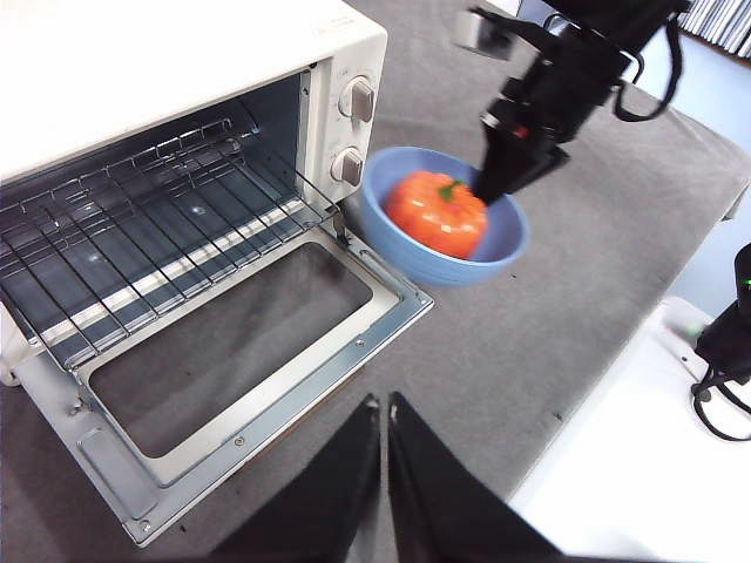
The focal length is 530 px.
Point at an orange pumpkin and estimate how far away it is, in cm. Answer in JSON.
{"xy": [431, 205], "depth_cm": 46.1}
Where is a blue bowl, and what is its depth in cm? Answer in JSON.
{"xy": [505, 241], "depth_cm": 48.7}
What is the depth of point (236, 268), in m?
0.481
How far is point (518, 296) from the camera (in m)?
0.566
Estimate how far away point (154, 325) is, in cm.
45.1
